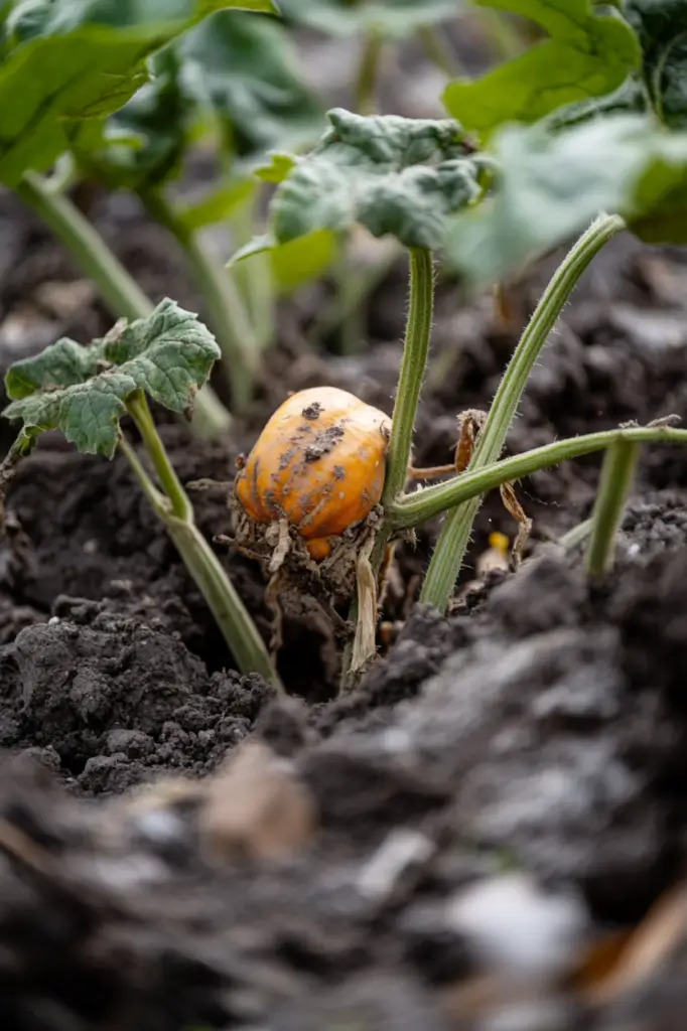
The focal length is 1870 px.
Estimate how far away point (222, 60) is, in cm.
123.1
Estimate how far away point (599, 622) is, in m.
0.66
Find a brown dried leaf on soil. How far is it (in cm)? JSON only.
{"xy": [256, 807], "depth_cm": 60.8}
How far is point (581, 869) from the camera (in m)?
0.58
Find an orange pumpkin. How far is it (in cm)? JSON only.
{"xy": [317, 465], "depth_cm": 77.5}
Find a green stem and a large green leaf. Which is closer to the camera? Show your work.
Green stem: pixel (510, 403), depth ≈ 77.9 cm
Large green leaf: pixel (215, 88), depth ≈ 120.5 cm
Comparison: 77.9 < 120.5
Closer: green stem
